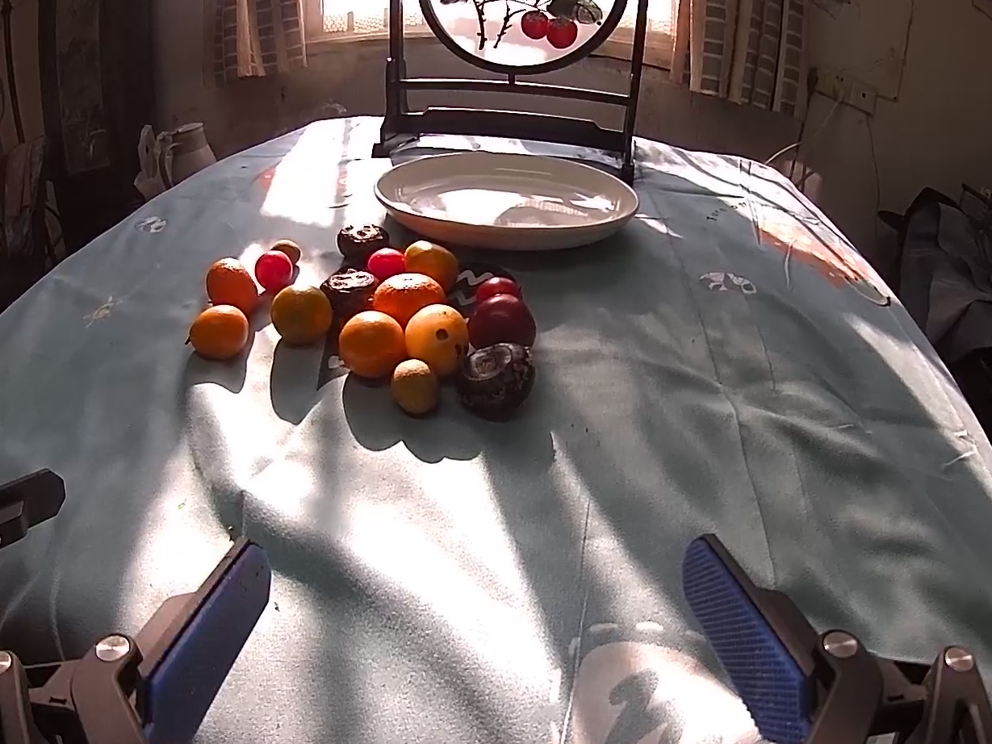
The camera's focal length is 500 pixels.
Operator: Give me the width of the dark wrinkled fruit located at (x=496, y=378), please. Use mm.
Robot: Somewhere near 41 millimetres.
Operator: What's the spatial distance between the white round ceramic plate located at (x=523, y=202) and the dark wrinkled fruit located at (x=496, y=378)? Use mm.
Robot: Looks like 306 millimetres.
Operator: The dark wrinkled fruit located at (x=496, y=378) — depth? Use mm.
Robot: Around 254 millimetres.
